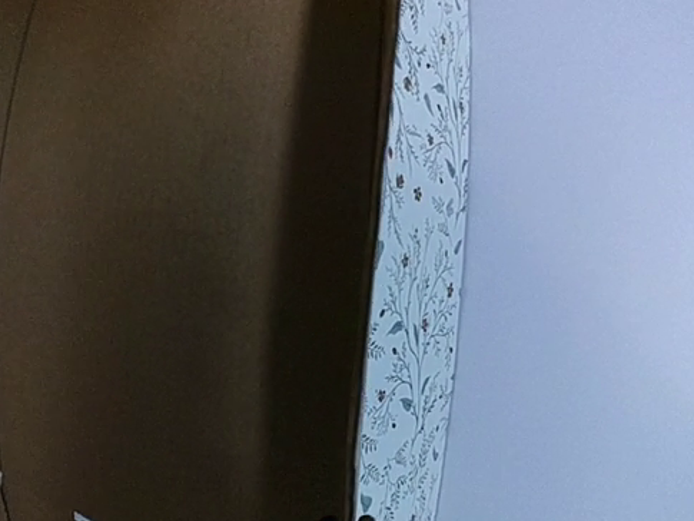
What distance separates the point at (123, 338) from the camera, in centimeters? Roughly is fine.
Around 17 cm.
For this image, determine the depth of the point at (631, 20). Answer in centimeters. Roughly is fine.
Roughly 50 cm.
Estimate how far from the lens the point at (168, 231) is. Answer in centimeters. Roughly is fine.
It's roughly 16 cm from the lens.
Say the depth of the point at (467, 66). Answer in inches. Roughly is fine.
Looks like 24 in.
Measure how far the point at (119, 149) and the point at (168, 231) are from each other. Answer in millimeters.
Somewhere around 43 mm.
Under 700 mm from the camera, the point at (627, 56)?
yes
